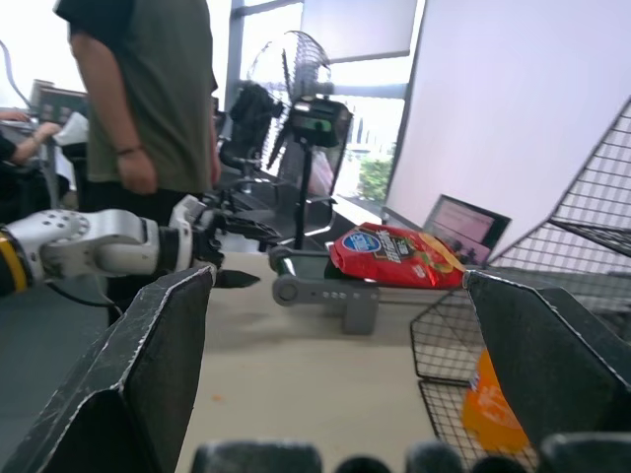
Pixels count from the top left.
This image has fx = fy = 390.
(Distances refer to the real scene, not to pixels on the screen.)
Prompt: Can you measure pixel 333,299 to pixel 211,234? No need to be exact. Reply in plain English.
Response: My estimate is 17 centimeters.

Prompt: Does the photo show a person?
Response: Yes.

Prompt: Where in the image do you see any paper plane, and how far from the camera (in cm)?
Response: The camera can't see the paper plane from here.

